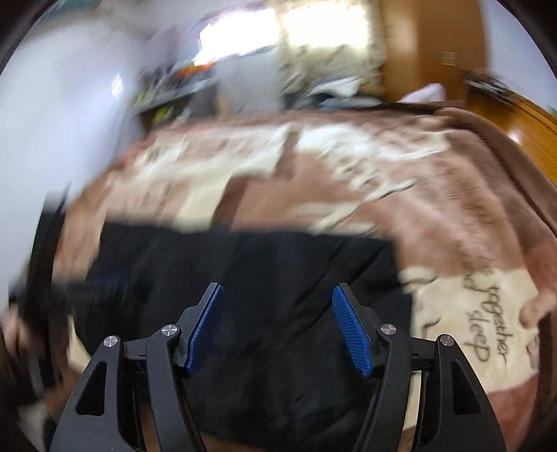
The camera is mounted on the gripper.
Of the point at (229, 241) and the jacket at (251, 296), which lies nearer to the camera? -> The jacket at (251, 296)
How far is the point at (308, 193) from where the picture was taken? Roughly is fine. Write numbers in words. -> Nineteen inches
Which of the point at (338, 67) and the point at (447, 132) is at the front, depth-wise? -> The point at (447, 132)
